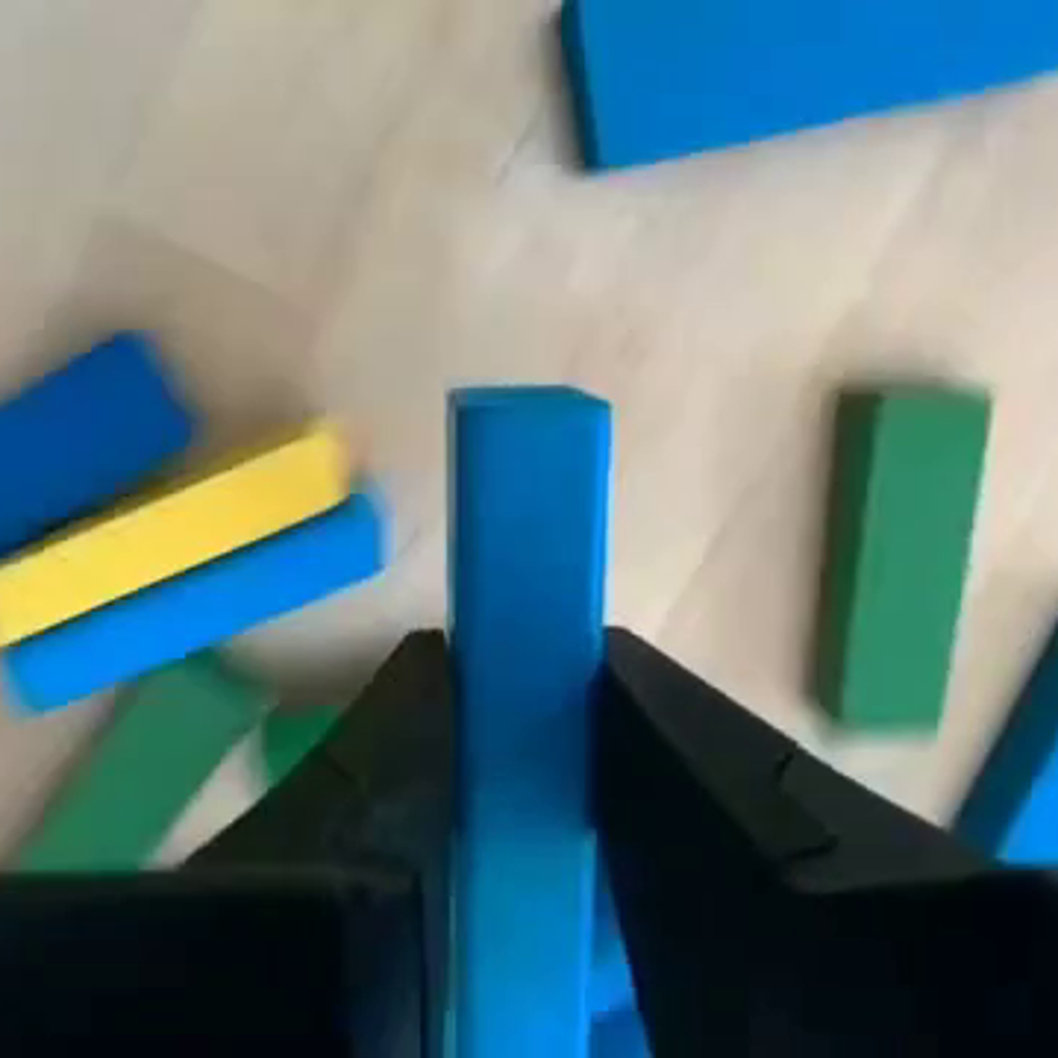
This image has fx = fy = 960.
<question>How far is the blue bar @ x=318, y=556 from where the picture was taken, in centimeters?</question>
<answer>About 17.4 centimeters.</answer>
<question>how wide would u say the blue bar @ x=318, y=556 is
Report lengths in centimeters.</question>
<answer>About 1.4 centimeters.</answer>
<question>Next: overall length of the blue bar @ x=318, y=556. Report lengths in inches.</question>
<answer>About 2.9 inches.</answer>
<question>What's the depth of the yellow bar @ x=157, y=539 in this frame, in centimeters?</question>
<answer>About 17.2 centimeters.</answer>
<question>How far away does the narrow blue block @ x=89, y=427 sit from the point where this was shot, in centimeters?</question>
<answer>About 17.6 centimeters.</answer>
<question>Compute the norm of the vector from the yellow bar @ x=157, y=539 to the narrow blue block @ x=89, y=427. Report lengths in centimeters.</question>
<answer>About 2.5 centimeters.</answer>
